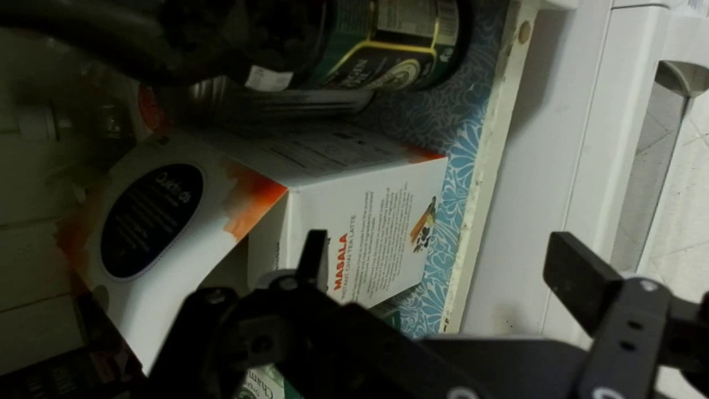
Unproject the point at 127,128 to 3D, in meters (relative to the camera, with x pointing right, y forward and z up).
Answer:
(-0.192, 0.339, 0.061)

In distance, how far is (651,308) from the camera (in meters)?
0.103

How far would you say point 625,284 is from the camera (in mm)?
118

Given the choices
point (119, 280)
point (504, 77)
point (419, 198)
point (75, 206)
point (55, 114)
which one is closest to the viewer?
point (119, 280)

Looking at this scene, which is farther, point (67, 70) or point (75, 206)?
point (75, 206)

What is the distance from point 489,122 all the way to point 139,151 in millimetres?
214

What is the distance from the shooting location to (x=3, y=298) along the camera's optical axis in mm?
369

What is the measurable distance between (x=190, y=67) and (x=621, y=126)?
0.275 meters

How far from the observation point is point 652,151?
423 mm

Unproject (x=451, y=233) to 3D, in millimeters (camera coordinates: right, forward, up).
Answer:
(63, 275, -22)

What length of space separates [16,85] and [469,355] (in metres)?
0.385

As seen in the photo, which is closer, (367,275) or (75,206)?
(367,275)

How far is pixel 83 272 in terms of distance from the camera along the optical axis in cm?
21.4

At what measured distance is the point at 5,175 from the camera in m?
0.338

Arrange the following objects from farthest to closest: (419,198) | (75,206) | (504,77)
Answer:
(75,206) → (419,198) → (504,77)

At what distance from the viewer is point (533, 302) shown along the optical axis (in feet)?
1.143

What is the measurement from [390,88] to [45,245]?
359 mm

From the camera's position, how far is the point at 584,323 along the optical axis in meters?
0.132

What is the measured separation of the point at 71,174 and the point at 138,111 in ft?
0.482

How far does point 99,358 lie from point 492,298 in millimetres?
386

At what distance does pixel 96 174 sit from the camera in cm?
36.7

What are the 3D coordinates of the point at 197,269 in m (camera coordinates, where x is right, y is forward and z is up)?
(-0.067, 0.170, -0.028)
